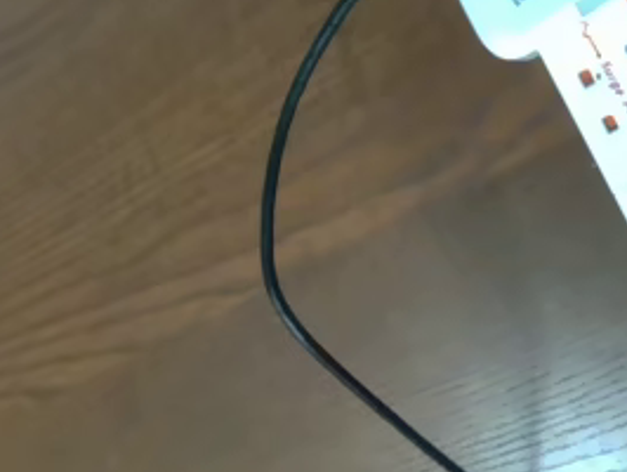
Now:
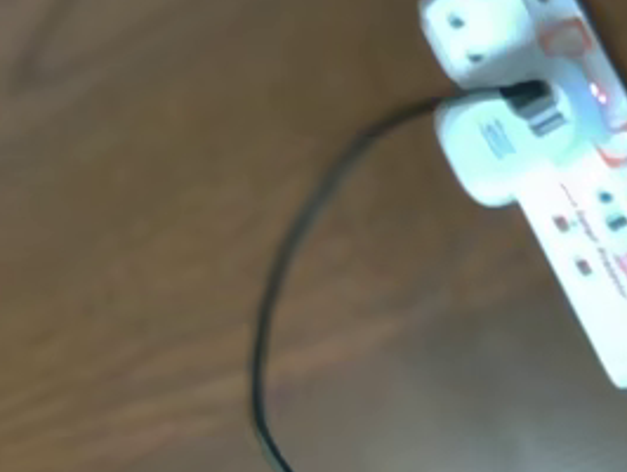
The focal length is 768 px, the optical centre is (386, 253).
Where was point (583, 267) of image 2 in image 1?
[609, 123]
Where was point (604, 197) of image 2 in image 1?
out of view
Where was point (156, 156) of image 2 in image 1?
[167, 31]
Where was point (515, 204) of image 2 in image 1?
[537, 58]
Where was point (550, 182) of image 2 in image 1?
[574, 34]
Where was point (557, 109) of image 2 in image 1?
out of view
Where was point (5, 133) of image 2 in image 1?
[14, 15]
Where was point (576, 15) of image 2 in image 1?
out of view
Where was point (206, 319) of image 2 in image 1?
[226, 197]
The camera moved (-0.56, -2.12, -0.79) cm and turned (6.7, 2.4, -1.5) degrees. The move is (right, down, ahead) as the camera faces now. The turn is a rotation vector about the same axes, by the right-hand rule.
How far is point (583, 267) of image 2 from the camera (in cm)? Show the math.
Match in image 1: (609, 123)
Lens distortion: small
With the camera's turn undone = (609, 123) rotated by (-6.7, -2.4, 1.5) degrees = (574, 220)
Parallax in y = 220 - 267 = -47 px
Pixels from centre = 220 - 253 = -33 px
Depth = (focal length * move down - pixels from centre * move ahead) / parallax = (768 * (-2.12) - (-33) * (-0.79)) / (-47) = (-1628.16 - 26.07) / (-47) = -1654.23 / (-47) = 35.2 cm
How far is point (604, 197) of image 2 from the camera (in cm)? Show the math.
Match in image 1: out of view, so can't triangulate
Estimated depth: about 34.7 cm
